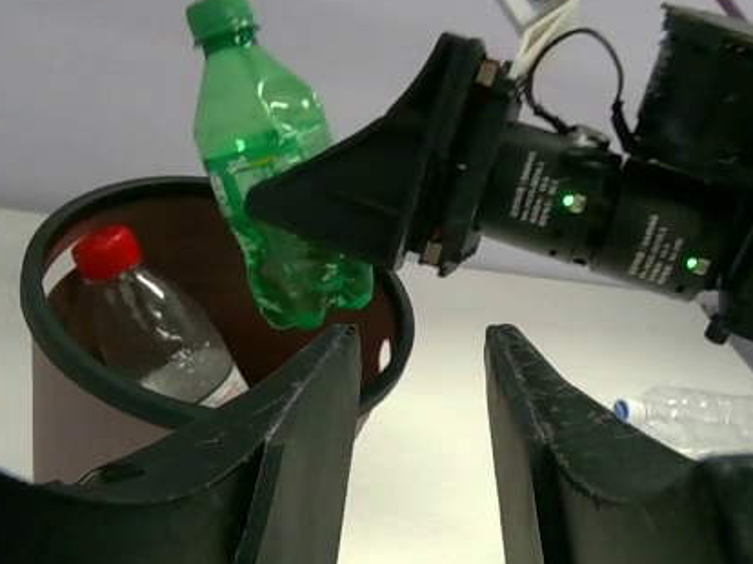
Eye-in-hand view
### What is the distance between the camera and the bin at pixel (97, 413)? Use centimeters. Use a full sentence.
The camera is separated from the bin by 28.8 centimetres.

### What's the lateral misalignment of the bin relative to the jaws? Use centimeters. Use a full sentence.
For the fingers to line up with the bin, the hand should shift 13.7 centimetres to the left.

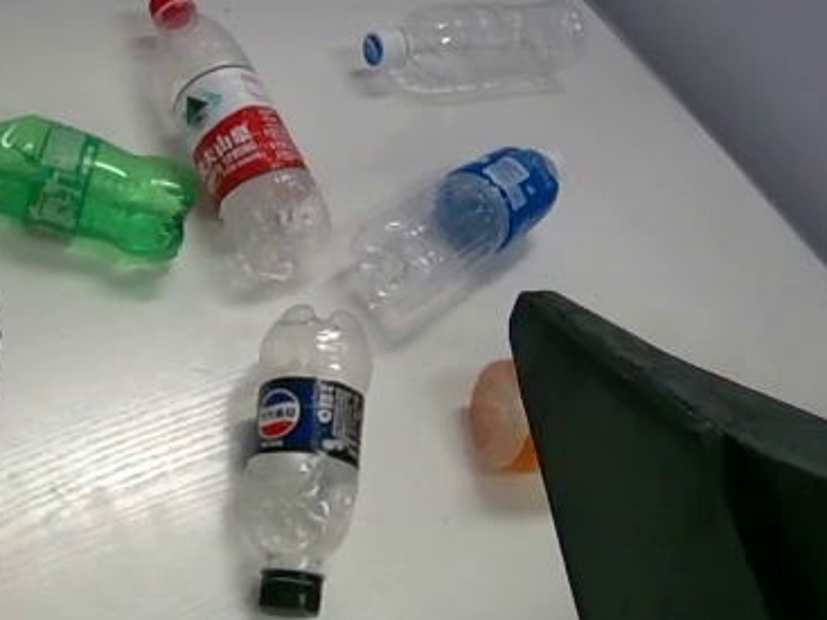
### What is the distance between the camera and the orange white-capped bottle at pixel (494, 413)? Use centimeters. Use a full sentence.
The camera is separated from the orange white-capped bottle at pixel (494, 413) by 51.4 centimetres.

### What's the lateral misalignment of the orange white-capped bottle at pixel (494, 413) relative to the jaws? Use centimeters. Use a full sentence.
For the fingers to line up with the orange white-capped bottle at pixel (494, 413), the hand should shift 13.0 centimetres to the right.

